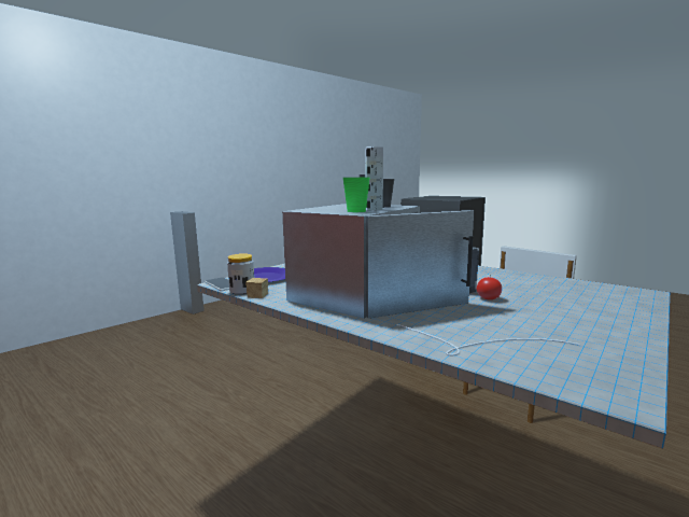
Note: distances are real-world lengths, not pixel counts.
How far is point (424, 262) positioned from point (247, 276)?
1.928 feet

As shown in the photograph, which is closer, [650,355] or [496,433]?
[650,355]

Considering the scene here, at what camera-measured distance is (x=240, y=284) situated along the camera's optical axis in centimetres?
128.3

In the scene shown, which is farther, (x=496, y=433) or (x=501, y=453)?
(x=496, y=433)

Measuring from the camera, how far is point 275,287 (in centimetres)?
137.9

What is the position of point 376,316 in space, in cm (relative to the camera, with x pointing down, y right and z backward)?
(15.9, 8.8, -106.6)

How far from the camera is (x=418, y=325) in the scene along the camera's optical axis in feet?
3.311

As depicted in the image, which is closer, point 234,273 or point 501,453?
point 234,273

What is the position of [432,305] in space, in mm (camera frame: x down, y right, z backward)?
(136, 256, -1124)

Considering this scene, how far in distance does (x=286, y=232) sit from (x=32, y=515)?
5.139 ft

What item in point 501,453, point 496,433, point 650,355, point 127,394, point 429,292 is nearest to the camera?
point 650,355

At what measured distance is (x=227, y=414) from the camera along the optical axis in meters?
2.163

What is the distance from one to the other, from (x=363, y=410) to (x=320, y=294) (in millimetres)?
1290

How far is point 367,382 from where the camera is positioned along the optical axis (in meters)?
2.466

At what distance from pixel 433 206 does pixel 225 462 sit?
191.1cm

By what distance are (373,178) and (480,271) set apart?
2.224 feet

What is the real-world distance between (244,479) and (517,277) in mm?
1432

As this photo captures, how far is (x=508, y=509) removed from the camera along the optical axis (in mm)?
1523

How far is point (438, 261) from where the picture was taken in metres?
1.102

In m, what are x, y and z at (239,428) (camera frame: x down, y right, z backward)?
(0.896, -0.555, -2.041)

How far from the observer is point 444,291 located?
1.129 metres

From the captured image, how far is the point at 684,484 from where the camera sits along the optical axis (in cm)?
163.7

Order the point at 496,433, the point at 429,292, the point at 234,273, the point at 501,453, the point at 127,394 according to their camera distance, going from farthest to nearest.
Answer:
the point at 127,394 → the point at 496,433 → the point at 501,453 → the point at 234,273 → the point at 429,292
